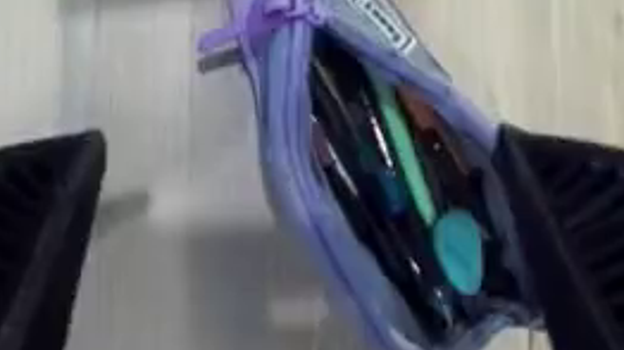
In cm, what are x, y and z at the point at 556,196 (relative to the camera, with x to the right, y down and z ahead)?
(4.3, 0.4, 15.7)

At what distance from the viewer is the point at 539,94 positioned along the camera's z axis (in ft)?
1.569

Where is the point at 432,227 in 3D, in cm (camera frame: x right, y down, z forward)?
(5.8, 2.5, 43.1)

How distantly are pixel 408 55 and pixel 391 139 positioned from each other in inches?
2.04

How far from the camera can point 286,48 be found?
1.196 ft

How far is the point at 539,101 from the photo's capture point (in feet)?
1.569

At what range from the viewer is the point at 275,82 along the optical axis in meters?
0.370

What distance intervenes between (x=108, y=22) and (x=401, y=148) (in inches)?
6.41

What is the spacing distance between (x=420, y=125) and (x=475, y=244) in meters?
0.064

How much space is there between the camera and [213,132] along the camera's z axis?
0.450 meters

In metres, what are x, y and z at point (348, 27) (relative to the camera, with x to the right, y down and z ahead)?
(0.016, -0.064, 0.370)

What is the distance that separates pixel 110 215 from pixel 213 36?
4.19 inches

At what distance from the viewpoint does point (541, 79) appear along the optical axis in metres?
0.478

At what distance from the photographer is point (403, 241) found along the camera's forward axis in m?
0.428

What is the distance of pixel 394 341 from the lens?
0.388 metres

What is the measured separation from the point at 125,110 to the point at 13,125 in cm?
5.6

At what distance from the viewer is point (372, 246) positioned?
1.419ft
